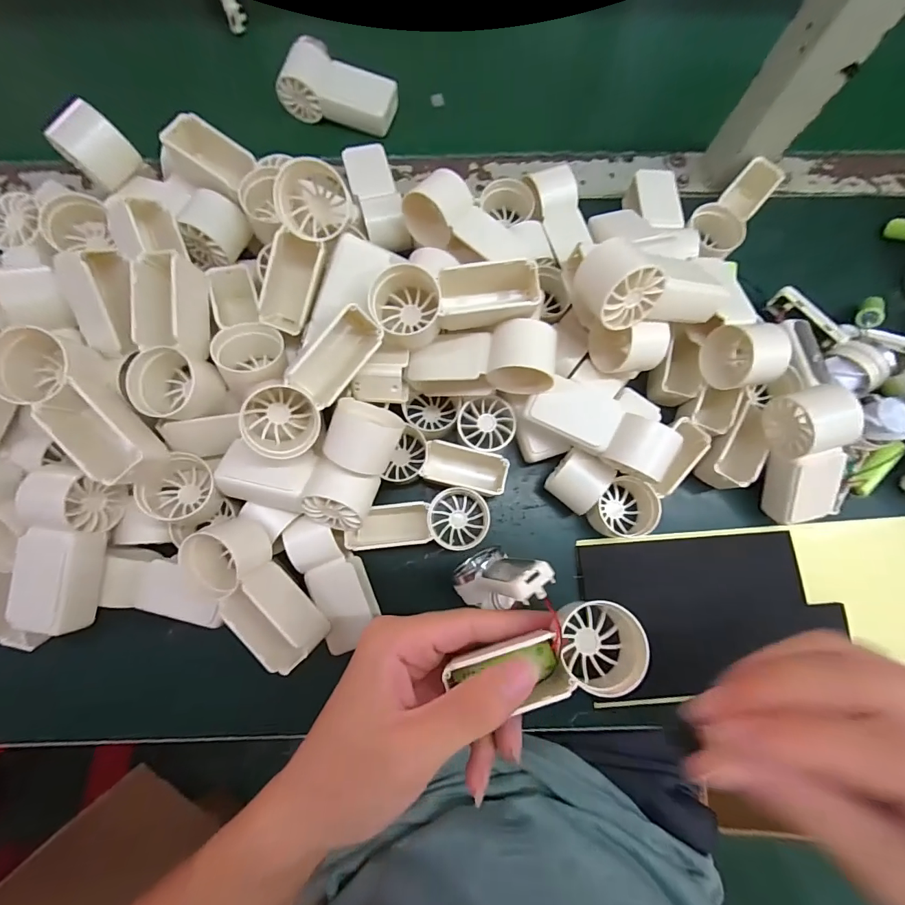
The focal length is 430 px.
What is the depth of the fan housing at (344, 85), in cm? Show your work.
Edges: (282, 65), (391, 124)
Real size ≈ 10.7 cm
Size in pixels = sqrt((391 - 282)^2 + (124 - 65)^2) = 124 px
Distance from the camera = focal length * real size / size in pixels = 430 * 10.7 / 124 = 37.1 cm
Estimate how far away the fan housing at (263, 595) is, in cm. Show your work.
Edges: (203, 528), (305, 659)
Real size ≈ 9.7 cm
Size in pixels = sqrt((305 - 203)^2 + (659 - 528)^2) = 166 px
Distance from the camera = focal length * real size / size in pixels = 430 * 9.7 / 166 = 25.1 cm
